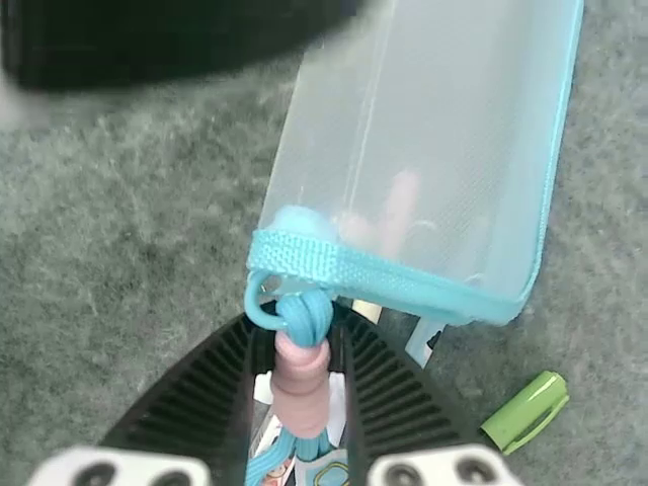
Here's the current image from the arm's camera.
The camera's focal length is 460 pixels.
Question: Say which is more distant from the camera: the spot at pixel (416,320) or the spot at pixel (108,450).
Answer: spot at pixel (416,320)

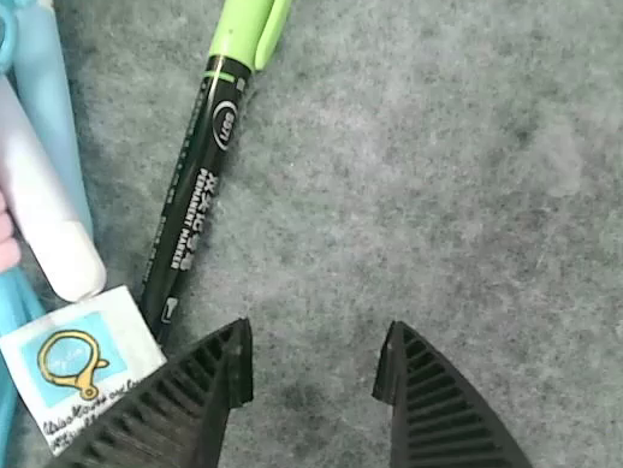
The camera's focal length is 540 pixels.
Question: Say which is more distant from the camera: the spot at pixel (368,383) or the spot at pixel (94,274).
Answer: spot at pixel (368,383)

